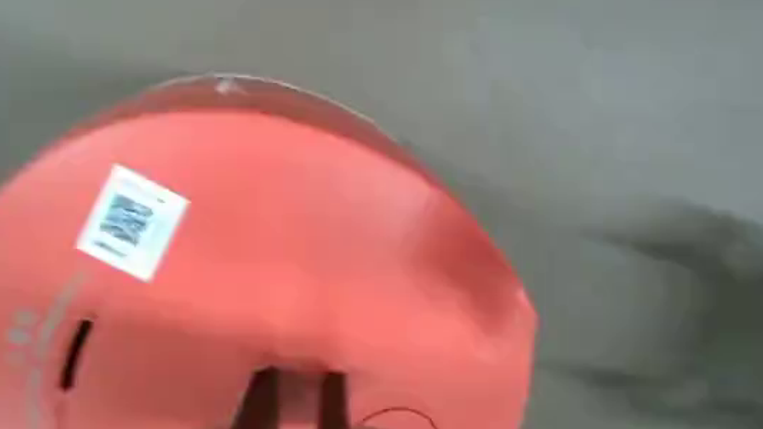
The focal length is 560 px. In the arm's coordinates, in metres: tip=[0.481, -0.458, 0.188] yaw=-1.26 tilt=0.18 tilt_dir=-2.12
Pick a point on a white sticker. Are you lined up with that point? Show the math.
White sticker: at (136, 213)
Spot straight below the gripper: (301, 396)
Gap right in the picture: about -0.041 m
Gap up in the picture: about 0.054 m
Picture right, in the arm's axes = (cos(yaw), sin(yaw)) = (cos(-1.26), sin(-1.26)) = (0.306, -0.952)
Picture up, in the arm's axes = (-sin(yaw), cos(yaw)) = (0.952, 0.306)
Move = gap right * picture right + gap up * picture up = -0.041 * (0.306, -0.952) + 0.054 * (0.952, 0.306) = (0.039, 0.056) m
Goal = tip + move = (0.481, -0.458) + (0.039, 0.056) = (0.520, -0.402) m
Distance to move = sqrt(0.039^2 + 0.056^2) = 0.068 m
Lined up (within 0.02 m)? 0.068 >= 0.02, so no
